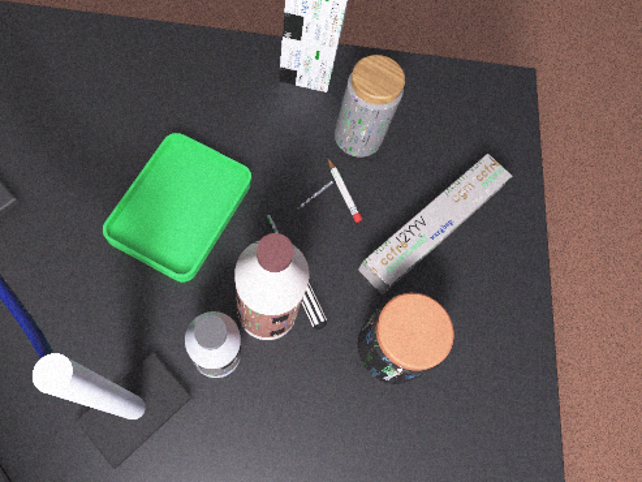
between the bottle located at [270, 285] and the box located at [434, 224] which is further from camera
box

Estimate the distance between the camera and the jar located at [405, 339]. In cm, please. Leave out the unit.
57.2

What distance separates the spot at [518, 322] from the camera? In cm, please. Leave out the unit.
70.3

